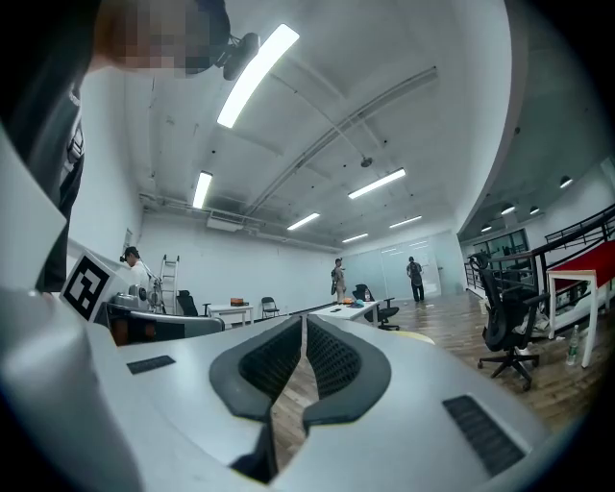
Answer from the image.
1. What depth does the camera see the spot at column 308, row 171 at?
About 10.9 ft.
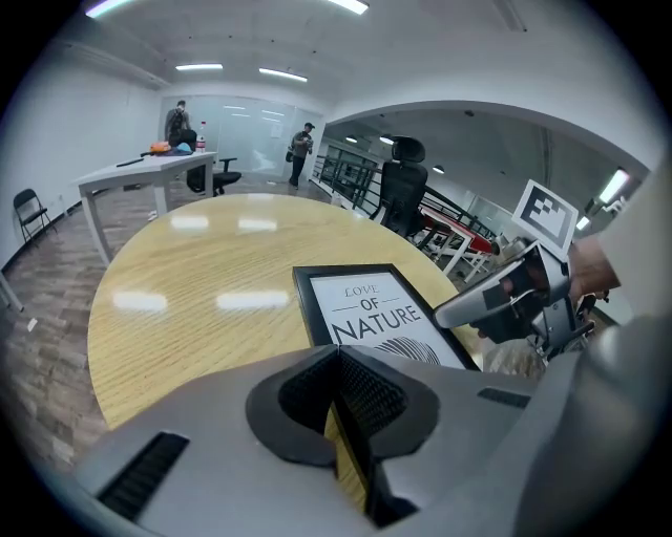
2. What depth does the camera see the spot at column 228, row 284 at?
About 0.5 ft.
